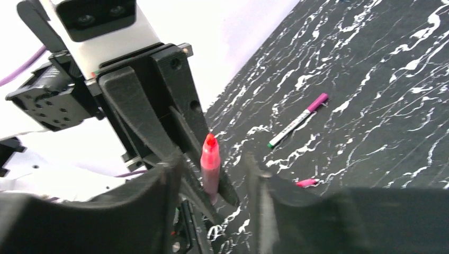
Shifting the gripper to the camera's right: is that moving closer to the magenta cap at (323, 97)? yes
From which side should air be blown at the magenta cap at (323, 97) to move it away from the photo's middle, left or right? left
